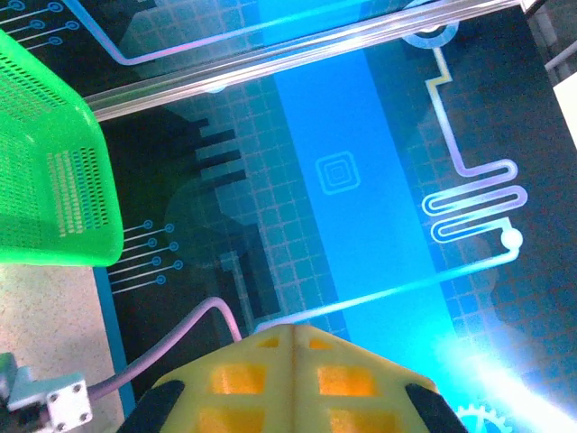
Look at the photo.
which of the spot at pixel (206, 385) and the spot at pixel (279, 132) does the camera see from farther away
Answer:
the spot at pixel (279, 132)
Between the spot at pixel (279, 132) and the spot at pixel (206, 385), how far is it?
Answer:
About 0.664 meters apart.
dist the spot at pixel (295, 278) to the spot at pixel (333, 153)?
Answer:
~0.252 meters
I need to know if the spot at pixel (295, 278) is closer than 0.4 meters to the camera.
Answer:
no
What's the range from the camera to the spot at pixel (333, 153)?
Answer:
It's about 0.688 meters away.
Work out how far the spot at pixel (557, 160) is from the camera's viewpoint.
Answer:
I'd estimate 0.668 meters.
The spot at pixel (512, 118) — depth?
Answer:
0.681 meters from the camera.
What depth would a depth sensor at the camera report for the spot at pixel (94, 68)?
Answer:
Approximately 0.608 meters.
